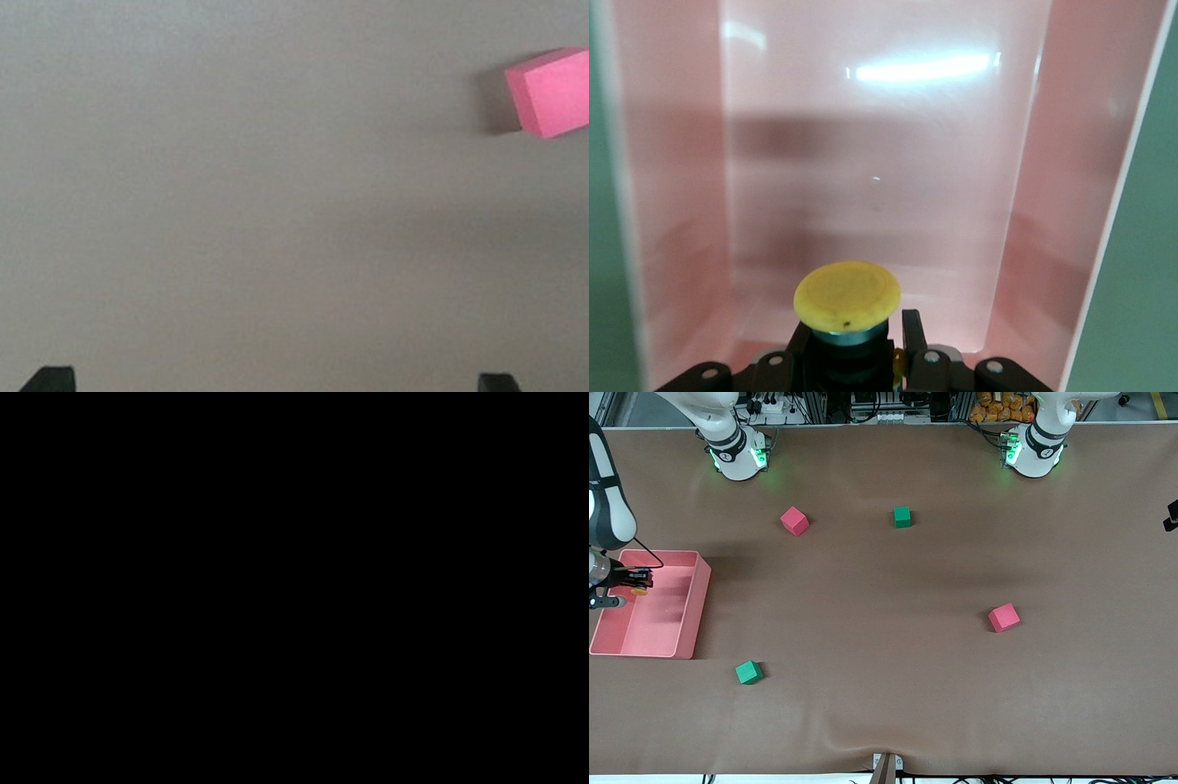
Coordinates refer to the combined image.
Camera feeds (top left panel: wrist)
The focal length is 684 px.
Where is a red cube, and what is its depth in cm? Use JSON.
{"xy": [559, 92], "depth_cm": 56.0}
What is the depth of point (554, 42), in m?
0.61
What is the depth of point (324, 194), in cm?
63.9
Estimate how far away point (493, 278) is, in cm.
65.1
